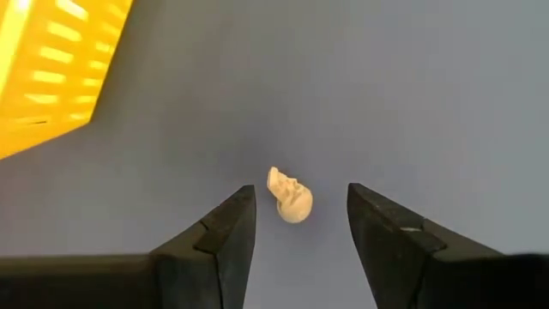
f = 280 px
> Quick one: depth of the tiny cream plastic skull at <290, 196> (inches)? Don't use digits.
Five inches
> Taking 10 inches as the threshold, is the surface at <155, 235> beyond it from the camera? (yes/no)
No
> What's the 3D distance the surface at <231, 107> to the tiny cream plastic skull at <290, 196> (inches)? Don't use digits.
Two inches
> Give the 3D distance separating the surface at <502, 106> and the surface at <452, 203>. Give it in inches. Don't use digits.
Two inches
> how far away is the surface at <300, 23> from the surface at <148, 148>
Give it in inches. Don't use digits.
Three inches
